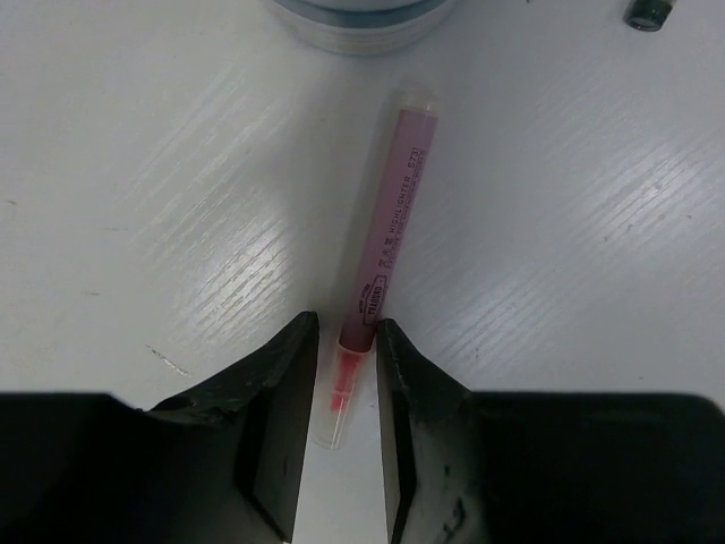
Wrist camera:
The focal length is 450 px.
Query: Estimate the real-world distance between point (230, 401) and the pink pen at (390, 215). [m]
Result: The estimated distance from the pink pen at (390, 215) to point (230, 401) is 0.078 meters.
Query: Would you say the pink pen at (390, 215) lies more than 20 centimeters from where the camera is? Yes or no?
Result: no
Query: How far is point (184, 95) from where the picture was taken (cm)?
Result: From where the picture was taken, point (184, 95) is about 13.0 centimeters away.
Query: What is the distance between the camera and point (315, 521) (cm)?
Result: Along the camera's viewing axis, point (315, 521) is 17.9 centimeters out.
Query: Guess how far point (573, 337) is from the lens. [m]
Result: From the viewpoint of this photo, point (573, 337) is 0.154 meters away.
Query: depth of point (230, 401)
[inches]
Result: Measured from the camera, point (230, 401) is 3.0 inches away.
